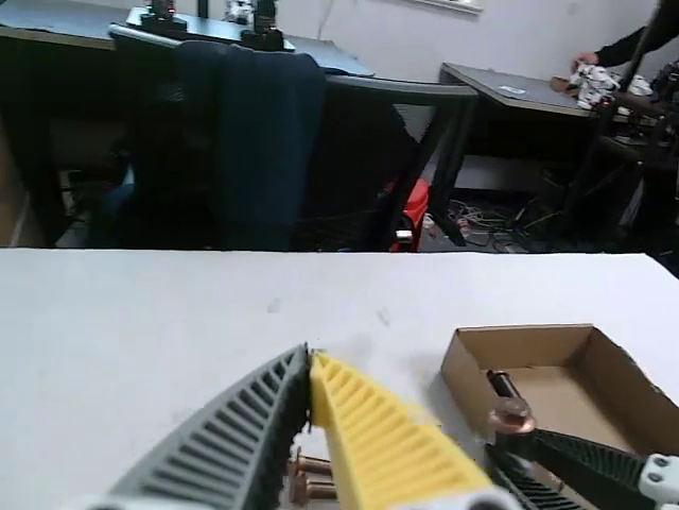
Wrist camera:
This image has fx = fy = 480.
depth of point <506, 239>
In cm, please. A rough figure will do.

240

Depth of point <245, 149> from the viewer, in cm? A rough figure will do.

54

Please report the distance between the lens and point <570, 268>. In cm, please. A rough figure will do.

66

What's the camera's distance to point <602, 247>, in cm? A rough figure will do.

237

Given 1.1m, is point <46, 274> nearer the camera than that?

yes

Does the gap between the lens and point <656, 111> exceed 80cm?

yes

